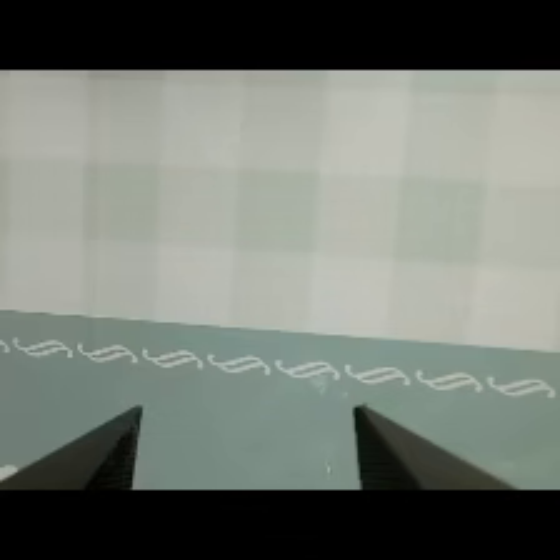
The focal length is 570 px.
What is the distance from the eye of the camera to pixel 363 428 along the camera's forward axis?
0.183 metres

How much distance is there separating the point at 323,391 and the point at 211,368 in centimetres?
6.0

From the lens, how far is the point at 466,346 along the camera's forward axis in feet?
0.945

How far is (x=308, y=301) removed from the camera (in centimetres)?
29.2

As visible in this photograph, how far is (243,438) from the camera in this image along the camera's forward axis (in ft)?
1.008

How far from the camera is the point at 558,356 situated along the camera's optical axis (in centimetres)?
28.5

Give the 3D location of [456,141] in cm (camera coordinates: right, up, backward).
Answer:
(10.1, 8.1, -27.3)

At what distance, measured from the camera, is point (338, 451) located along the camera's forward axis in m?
0.303

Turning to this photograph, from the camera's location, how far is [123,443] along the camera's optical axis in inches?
6.75

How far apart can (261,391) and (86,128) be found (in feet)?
0.528

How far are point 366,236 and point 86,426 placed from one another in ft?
0.594

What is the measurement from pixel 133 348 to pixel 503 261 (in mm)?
192

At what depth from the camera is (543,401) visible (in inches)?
11.35

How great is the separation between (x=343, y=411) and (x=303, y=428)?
2.3 centimetres

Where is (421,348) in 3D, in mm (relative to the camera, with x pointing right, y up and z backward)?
(90, -19, -290)

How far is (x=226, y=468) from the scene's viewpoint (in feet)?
1.020

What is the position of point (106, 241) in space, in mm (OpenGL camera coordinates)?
(-71, 36, -297)

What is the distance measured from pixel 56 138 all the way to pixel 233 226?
0.327ft
